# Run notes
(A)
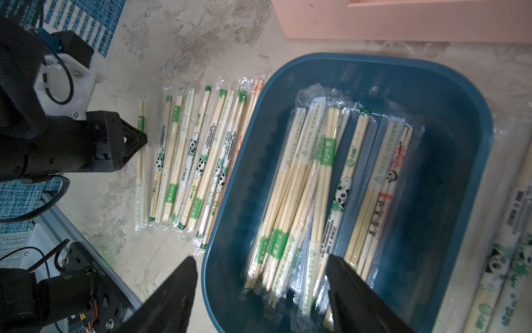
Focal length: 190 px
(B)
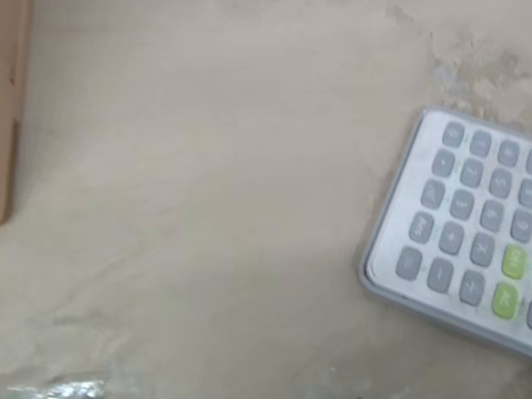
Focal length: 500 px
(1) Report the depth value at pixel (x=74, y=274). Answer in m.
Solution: 0.212
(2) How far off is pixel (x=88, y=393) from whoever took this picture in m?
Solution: 0.188
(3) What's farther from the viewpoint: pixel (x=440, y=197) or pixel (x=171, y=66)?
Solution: pixel (x=171, y=66)
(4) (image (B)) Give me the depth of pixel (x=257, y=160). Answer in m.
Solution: 0.225
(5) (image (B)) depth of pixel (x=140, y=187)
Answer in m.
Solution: 0.227
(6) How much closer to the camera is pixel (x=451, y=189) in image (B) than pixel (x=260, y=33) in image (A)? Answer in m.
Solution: 0.088
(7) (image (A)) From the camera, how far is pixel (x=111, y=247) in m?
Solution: 0.342
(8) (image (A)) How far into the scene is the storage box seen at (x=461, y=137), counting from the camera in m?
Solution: 0.127
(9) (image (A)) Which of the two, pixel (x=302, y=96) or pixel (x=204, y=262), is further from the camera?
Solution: pixel (x=302, y=96)
